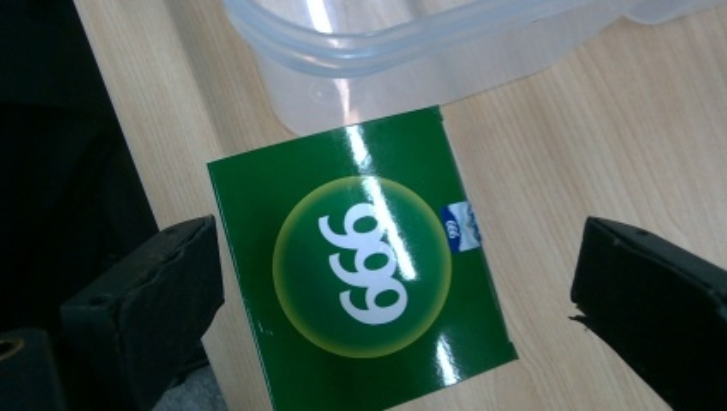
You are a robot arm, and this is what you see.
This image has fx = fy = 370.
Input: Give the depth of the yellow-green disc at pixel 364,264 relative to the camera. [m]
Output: Somewhere near 0.113 m.
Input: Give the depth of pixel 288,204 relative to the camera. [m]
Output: Somewhere near 0.113 m.
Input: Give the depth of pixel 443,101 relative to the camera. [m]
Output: Somewhere near 0.204 m.
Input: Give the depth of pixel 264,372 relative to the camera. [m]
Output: Somewhere near 0.109 m.
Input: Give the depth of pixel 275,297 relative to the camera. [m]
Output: Somewhere near 0.110 m.
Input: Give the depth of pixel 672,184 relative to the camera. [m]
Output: Somewhere near 0.219 m.
